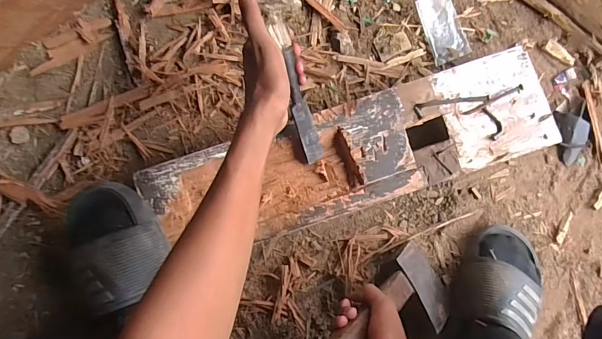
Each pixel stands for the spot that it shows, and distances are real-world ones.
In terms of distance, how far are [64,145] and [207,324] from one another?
413mm

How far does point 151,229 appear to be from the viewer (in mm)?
467

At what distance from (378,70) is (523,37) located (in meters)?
0.224

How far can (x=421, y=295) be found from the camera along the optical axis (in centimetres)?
49.4

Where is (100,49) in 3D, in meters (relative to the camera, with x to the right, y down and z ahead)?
(-0.286, -0.173, 0.573)

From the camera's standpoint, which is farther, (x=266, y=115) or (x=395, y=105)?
(x=395, y=105)

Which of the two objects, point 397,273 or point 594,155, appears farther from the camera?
point 594,155

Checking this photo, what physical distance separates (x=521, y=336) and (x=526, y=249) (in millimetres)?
118

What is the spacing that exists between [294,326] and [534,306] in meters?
0.317

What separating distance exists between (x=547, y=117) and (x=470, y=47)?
153 mm

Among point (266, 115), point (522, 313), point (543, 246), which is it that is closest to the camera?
point (266, 115)

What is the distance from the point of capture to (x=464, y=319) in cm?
48.0

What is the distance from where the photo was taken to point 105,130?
0.553 m

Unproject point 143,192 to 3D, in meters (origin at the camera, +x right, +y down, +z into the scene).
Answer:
(-0.200, 0.029, 0.510)

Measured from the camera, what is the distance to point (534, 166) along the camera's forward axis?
0.545m

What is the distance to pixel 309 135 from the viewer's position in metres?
0.490

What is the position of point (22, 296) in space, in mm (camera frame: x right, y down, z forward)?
(-383, 175, 565)

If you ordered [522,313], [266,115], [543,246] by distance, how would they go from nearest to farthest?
[266,115], [522,313], [543,246]

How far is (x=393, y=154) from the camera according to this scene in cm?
49.4

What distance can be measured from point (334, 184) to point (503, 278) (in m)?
0.244

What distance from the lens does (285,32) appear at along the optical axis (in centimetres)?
41.1

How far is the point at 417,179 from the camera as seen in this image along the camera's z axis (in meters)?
0.494

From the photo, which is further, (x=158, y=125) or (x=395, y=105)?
(x=158, y=125)
